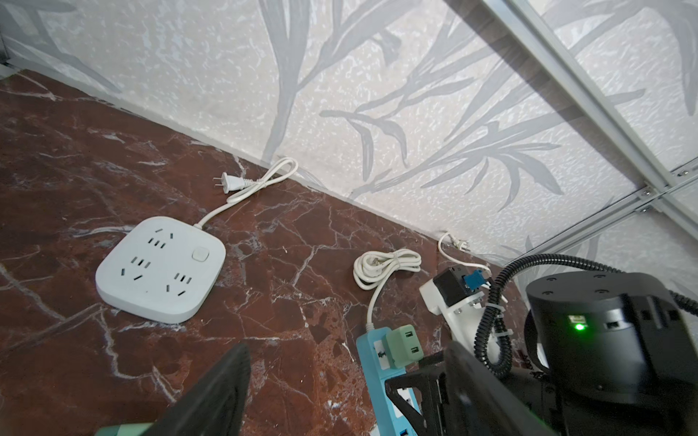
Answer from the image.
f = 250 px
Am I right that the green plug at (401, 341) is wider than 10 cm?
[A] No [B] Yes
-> A
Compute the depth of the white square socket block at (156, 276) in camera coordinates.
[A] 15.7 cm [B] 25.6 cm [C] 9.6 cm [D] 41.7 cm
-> B
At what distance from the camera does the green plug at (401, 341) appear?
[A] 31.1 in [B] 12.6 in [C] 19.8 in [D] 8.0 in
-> B
